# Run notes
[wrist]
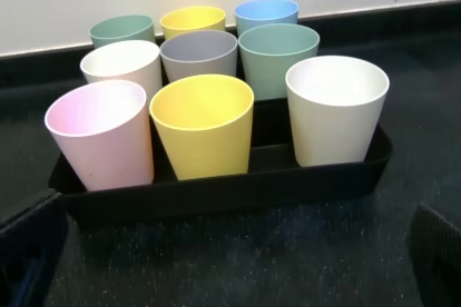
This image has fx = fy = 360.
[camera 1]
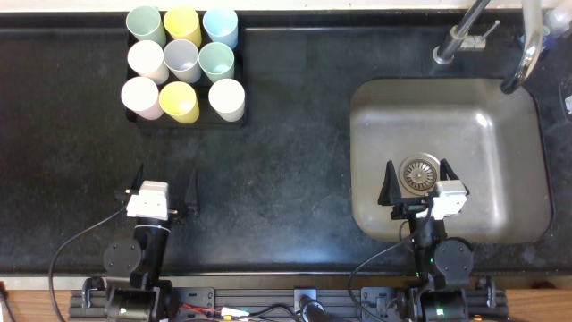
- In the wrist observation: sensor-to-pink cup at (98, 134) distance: 238 millimetres
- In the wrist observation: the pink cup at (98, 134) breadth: 65 millimetres
